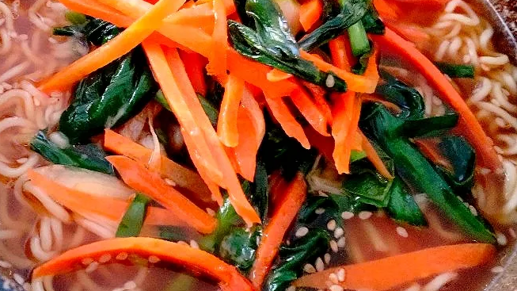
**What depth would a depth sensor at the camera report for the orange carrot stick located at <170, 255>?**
Roughly 24.9cm.

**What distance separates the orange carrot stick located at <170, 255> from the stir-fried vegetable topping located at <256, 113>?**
Roughly 4.6cm.

